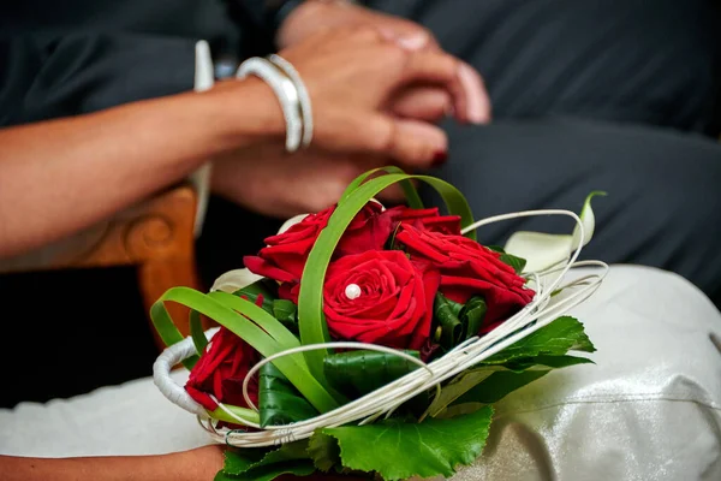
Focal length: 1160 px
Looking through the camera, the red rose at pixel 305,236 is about 58cm away.
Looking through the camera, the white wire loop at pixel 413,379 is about 55cm away.
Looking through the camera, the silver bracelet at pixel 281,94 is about 81cm away.
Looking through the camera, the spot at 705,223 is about 83cm away.
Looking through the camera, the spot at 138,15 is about 93cm away.
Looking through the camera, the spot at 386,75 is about 87cm away.
